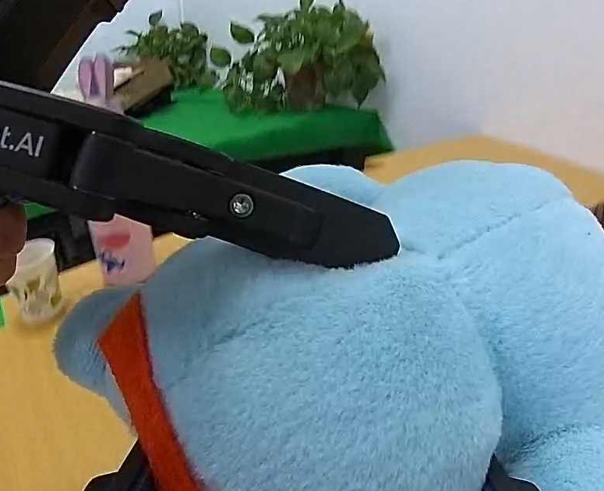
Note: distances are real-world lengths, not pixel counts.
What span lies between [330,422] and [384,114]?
1364mm

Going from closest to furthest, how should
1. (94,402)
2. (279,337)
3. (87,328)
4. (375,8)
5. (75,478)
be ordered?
(279,337) → (87,328) → (75,478) → (94,402) → (375,8)

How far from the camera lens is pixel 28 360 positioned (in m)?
0.416

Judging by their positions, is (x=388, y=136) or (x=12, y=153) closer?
(x=12, y=153)

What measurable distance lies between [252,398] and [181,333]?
0.070ft

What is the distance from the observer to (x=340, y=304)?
0.312ft

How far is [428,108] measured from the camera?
1224 millimetres

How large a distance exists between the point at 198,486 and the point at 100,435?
0.979ft

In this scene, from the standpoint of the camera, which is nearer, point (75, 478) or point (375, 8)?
point (75, 478)

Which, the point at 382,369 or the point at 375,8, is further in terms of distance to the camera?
the point at 375,8

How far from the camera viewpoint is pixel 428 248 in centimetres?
11.2

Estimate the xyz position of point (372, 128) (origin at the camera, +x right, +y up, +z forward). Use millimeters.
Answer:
(207, 349, 1380)

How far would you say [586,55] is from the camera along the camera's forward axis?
2.699 feet

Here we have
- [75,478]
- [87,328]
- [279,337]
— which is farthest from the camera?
[75,478]

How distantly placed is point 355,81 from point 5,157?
1.303 m

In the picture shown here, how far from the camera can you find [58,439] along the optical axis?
323 millimetres

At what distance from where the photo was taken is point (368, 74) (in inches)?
50.10

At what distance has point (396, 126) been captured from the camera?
133.8 centimetres

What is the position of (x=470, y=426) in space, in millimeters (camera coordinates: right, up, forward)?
(34, -35, 86)

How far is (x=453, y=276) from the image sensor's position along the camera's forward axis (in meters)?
0.106

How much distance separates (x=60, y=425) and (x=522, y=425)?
14.19 inches

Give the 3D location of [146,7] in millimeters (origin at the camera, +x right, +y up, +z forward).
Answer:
(-776, 1222, 2126)

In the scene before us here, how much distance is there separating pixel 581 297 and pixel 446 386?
4.6 cm
